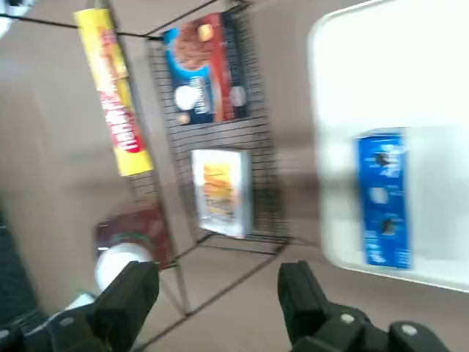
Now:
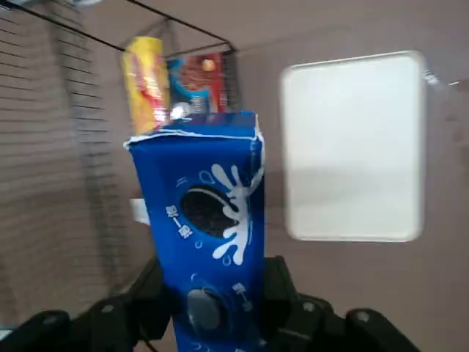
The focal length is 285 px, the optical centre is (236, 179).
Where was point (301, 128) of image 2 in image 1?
[343, 111]
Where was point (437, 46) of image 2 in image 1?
out of view
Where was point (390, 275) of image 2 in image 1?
out of view
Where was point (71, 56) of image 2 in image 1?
hidden
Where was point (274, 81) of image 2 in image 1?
[302, 43]
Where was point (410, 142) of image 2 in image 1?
out of view
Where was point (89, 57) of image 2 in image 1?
hidden
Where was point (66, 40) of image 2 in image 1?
hidden
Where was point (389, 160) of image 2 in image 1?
out of view
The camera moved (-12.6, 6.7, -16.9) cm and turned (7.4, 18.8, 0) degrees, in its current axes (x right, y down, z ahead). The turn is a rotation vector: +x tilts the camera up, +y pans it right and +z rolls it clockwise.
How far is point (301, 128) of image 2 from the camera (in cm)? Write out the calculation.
In image 1: (343, 111)
Lens distortion: small
With the camera's turn undone = (343, 111) rotated by (-7.4, -18.8, 0) degrees = (244, 152)
Parallax in x = 244 - 301 = -57 px
Pixels from centre = 244 - 236 = 8 px
Depth = (focal length * move right - pixels from centre * move ahead) / parallax = (285 * (-12.6) - 8 * (-16.9)) / (-57) = (-3591 - (-135.2)) / (-57) = -3455.8 / (-57) = 60.6 cm
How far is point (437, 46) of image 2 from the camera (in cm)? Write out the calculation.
In image 1: out of view, so can't triangulate
Depth by eye ~ 52.2 cm
